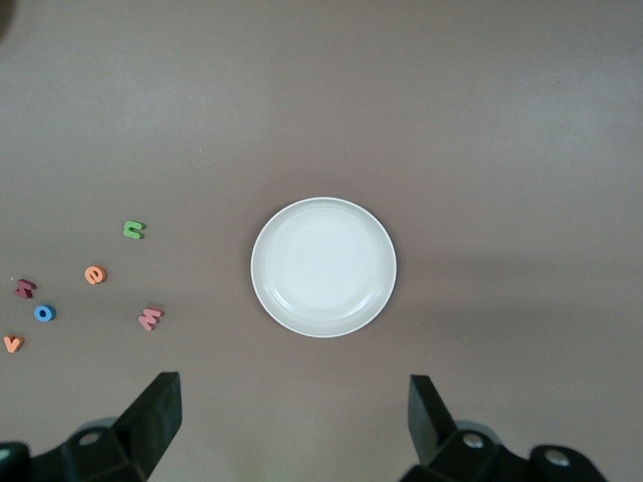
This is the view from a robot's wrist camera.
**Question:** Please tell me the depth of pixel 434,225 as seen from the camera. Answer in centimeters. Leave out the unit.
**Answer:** 54.0

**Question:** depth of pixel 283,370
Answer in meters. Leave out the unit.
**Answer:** 0.587

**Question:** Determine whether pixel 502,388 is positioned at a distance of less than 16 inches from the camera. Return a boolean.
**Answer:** false

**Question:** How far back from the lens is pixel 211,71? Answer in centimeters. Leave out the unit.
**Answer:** 50.6

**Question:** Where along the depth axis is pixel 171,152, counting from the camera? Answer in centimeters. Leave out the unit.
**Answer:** 52.7

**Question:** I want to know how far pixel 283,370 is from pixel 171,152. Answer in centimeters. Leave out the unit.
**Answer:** 35.4

